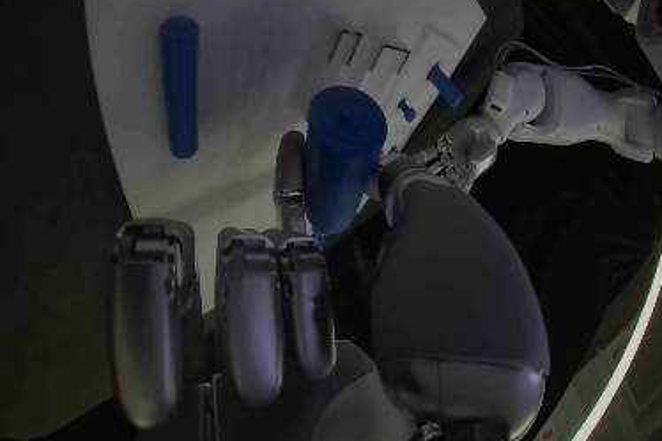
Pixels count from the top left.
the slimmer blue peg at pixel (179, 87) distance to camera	8 centimetres
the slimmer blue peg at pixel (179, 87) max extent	5 centimetres
